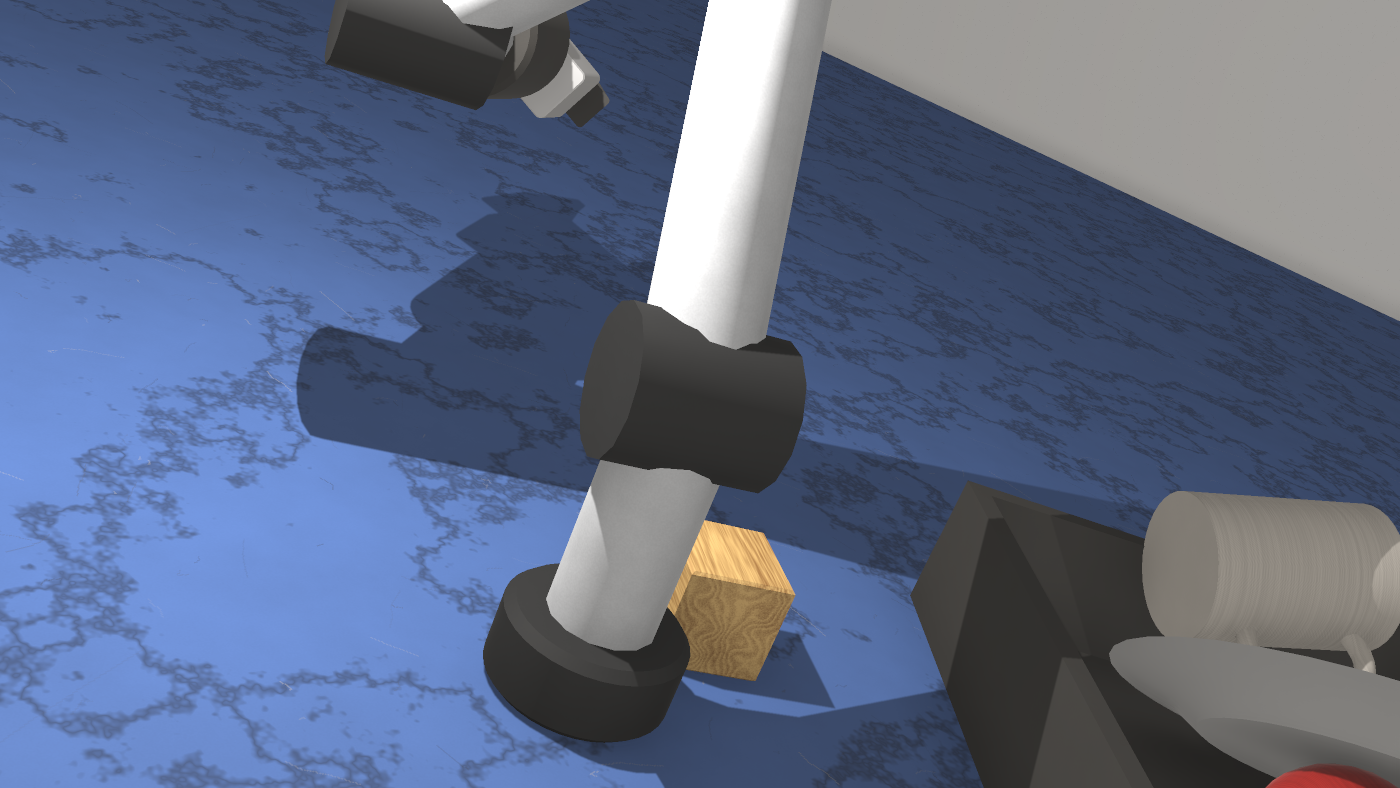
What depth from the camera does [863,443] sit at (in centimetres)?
94.6

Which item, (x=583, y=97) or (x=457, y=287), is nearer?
(x=583, y=97)

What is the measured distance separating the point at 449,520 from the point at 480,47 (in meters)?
0.22

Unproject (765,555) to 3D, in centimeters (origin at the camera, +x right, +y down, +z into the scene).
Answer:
(3.0, 7.3, 62.1)

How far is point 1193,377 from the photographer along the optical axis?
1521mm

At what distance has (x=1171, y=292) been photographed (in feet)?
6.47

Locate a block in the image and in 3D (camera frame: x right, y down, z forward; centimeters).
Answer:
[731,601], at (1.4, 9.0, 59.4)

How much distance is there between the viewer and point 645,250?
3.845 ft

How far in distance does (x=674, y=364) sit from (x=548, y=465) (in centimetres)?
26.7

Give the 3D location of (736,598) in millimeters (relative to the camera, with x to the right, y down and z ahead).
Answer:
(16, 88, 594)

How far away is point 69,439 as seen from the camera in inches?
23.21

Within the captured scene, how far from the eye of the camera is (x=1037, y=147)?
2953mm

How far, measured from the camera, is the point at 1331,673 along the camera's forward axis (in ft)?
1.75

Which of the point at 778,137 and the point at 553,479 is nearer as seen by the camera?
the point at 778,137

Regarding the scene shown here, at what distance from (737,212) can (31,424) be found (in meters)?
0.32

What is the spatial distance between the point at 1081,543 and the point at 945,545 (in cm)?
7.4

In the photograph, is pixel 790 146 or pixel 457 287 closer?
pixel 790 146

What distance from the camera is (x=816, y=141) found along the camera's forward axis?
2.01 m
